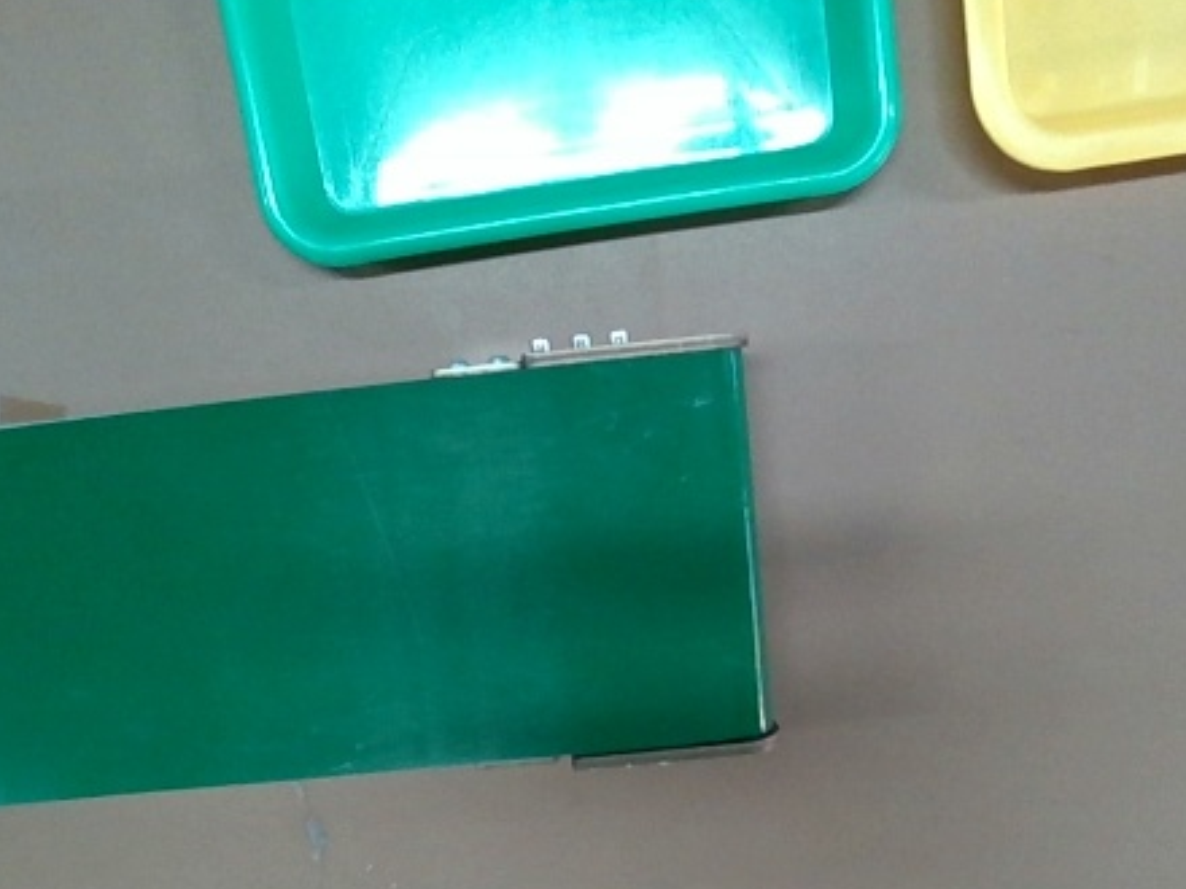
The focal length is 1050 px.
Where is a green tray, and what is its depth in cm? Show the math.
Pixel: (454, 79)
Edges: (238, 91), (896, 91)
Size in pixels = 896 - 238 = 658 px
True size ≈ 25.4 cm
Distance from the camera = focal length · true size / size in pixels = 1050 · 25.4 / 658 = 40.5 cm
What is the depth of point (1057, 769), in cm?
48.3
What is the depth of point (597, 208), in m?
0.41
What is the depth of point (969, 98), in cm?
41.9
